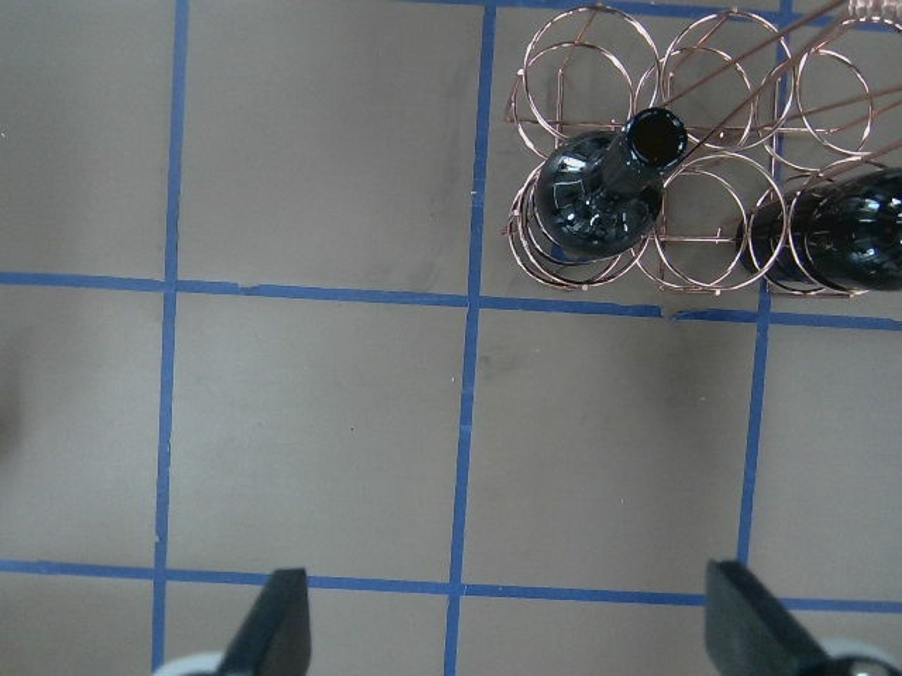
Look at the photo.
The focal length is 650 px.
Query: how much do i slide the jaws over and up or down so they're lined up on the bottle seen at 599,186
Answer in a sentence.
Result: Shift 6.2 cm right and 12.0 cm up.
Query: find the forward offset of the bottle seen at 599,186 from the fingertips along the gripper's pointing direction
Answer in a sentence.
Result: The bottle seen at 599,186 is 18.7 cm ahead.
